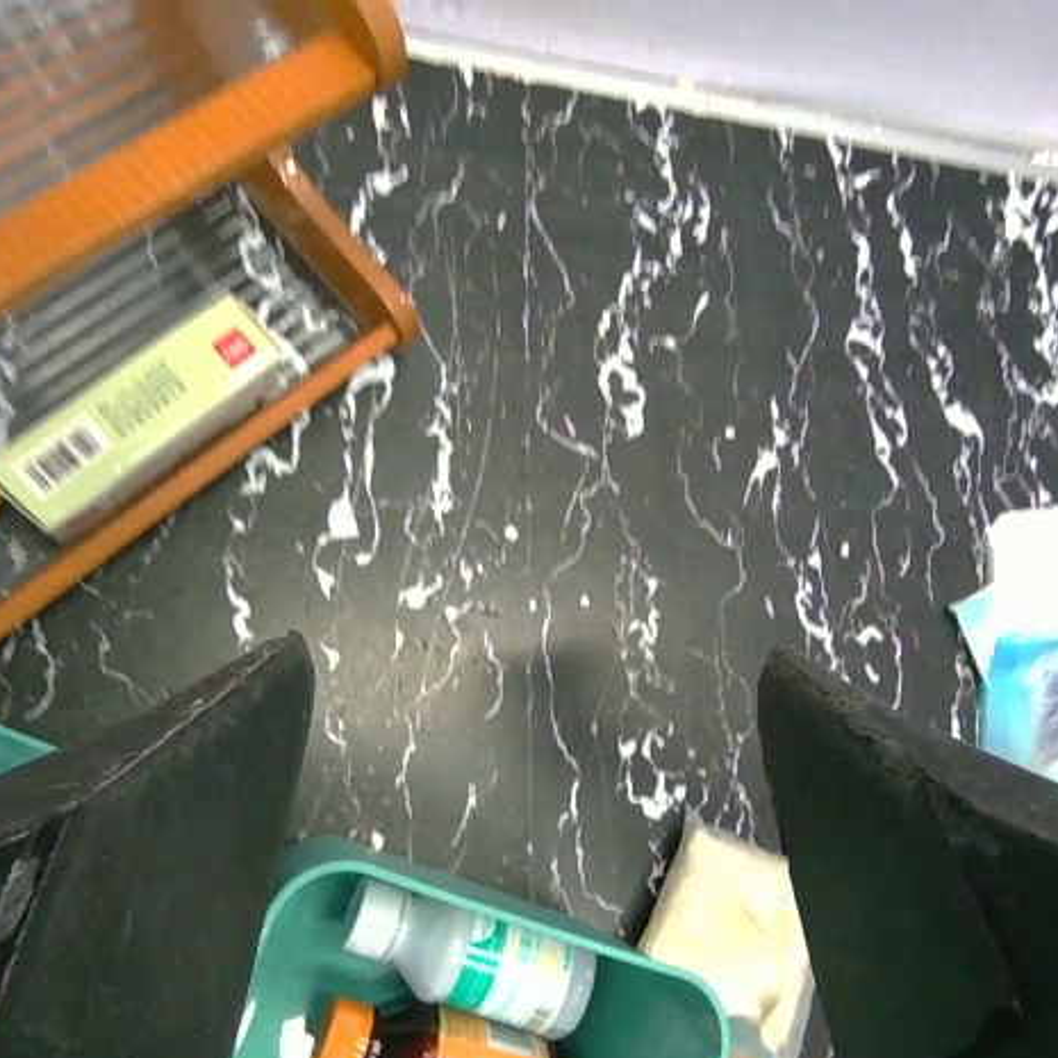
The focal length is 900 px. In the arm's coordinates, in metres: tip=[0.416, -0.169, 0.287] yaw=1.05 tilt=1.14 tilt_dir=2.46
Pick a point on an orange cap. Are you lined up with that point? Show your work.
Orange cap: pixel (342, 1047)
Where the gripper would land if lowered vertically: (351, 730)
Error right in the picture ≈ -0.001 m
Error up in the picture ≈ -0.119 m
Picture right, in the arm's axes = (cos(yaw), sin(yaw)) = (cos(1.05), sin(1.05)) = (0.498, 0.867)
Picture up, in the arm's axes = (-sin(yaw), cos(yaw)) = (-0.867, 0.498)
Move = error right × picture right + error up × picture up = -0.001 × (0.498, 0.867) + (-0.119) × (-0.867, 0.498) = (0.103, -0.060) m
Target = tip + move = (0.416, -0.169) + (0.103, -0.060) = (0.519, -0.229) m
Length of the move = √(0.103² + (-0.060)²) = 0.119 m
Lined up (within 0.02 m)? 0.119 ≥ 0.02, so no
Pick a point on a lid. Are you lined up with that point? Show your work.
Lid: pixel (378, 908)
Where the gripper would land if lowered vertically: (351, 730)
Error right in the picture ≈ 0.010 m
Error up in the picture ≈ -0.070 m
Picture right, in the arm's axes = (cos(yaw), sin(yaw)) = (cos(1.05), sin(1.05)) = (0.498, 0.867)
Picture up, in the arm's axes = (-sin(yaw), cos(yaw)) = (-0.867, 0.498)
Move = error right × picture right + error up × picture up = 0.010 × (0.498, 0.867) + (-0.070) × (-0.867, 0.498) = (0.066, -0.026) m
Target = tip + move = (0.416, -0.169) + (0.066, -0.026) = (0.482, -0.195) m
Length of the move = √(0.066² + (-0.026)²) = 0.071 m
Lined up (within 0.02 m)? 0.071 ≥ 0.02, so no
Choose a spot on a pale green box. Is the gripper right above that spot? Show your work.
Pale green box: pixel (189, 385)
Where the gripper would land if lowered vertically: (351, 730)
Error right in the picture ≈ -0.074 m
Error up in the picture ≈ 0.126 m
Picture right, in the arm's axes = (cos(yaw), sin(yaw)) = (cos(1.05), sin(1.05)) = (0.498, 0.867)
Picture up, in the arm's axes = (-sin(yaw), cos(yaw)) = (-0.867, 0.498)
Move = error right × picture right + error up × picture up = -0.074 × (0.498, 0.867) + 0.126 × (-0.867, 0.498) = (-0.146, -0.001) m
Target = tip + move = (0.416, -0.169) + (-0.146, -0.001) = (0.270, -0.170) m
Length of the move = √((-0.146)² + (-0.001)²) = 0.146 m
Lined up (within 0.02 m)? 0.146 ≥ 0.02, so no
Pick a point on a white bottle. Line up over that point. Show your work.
White bottle: pixel (469, 961)
Where the gripper would land if lowered vertically: (351, 730)
Error right in the picture ≈ 0.045 m
Error up in the picture ≈ -0.089 m
Picture right, in the arm's axes = (cos(yaw), sin(yaw)) = (cos(1.05), sin(1.05)) = (0.498, 0.867)
Picture up, in the arm's axes = (-sin(yaw), cos(yaw)) = (-0.867, 0.498)
Move = error right × picture right + error up × picture up = 0.045 × (0.498, 0.867) + (-0.089) × (-0.867, 0.498) = (0.100, -0.005) m
Target = tip + move = (0.416, -0.169) + (0.100, -0.005) = (0.516, -0.174) m
Length of the move = √(0.100² + (-0.005)²) = 0.100 m
Lined up before the move (within 0.02 m)? 0.100 ≥ 0.02, so no
